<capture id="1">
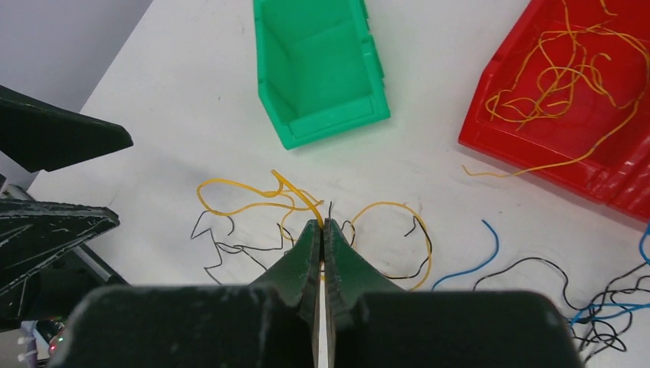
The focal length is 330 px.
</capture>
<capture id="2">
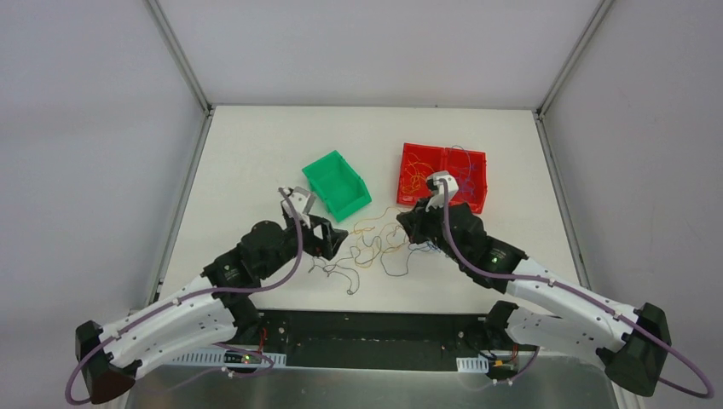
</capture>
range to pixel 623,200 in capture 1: 237 mm.
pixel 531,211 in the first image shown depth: 289 mm.
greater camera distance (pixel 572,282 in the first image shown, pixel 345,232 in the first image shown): Pixel 345,232 in the first image shown.
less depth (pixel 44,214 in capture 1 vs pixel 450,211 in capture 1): Pixel 44,214 in capture 1.
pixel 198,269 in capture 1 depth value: 391 mm.
